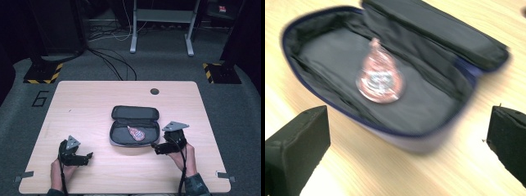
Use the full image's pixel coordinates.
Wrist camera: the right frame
Planning a pinch grasp on the packet at [380, 76]: how wide is it? Answer in cm. Number only.
5.3
Depth to the packet at [380, 76], please. Answer in cm. Number only.
22.2
